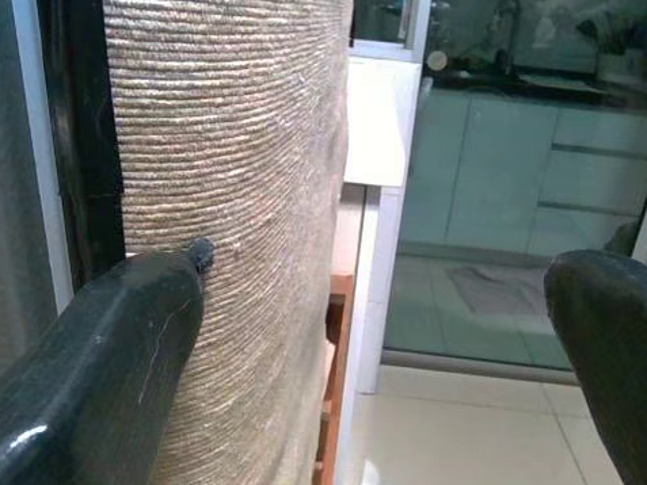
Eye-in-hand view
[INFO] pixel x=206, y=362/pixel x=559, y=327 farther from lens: pixel x=206, y=362
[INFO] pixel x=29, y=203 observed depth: 11.9 cm
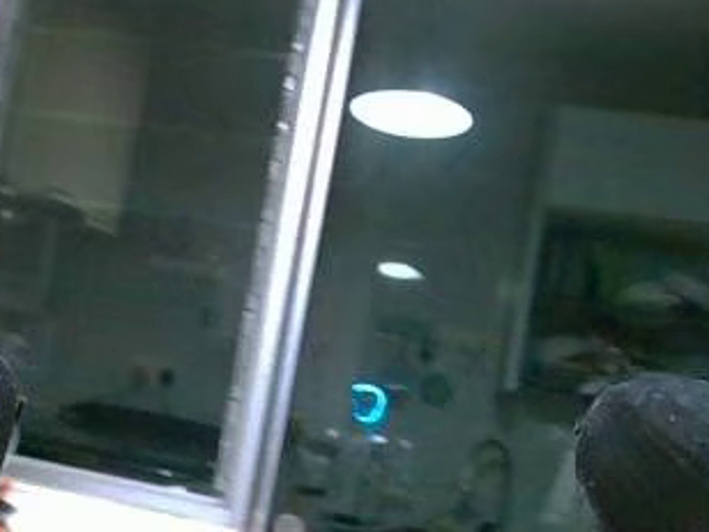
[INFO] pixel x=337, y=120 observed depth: 131.2 cm
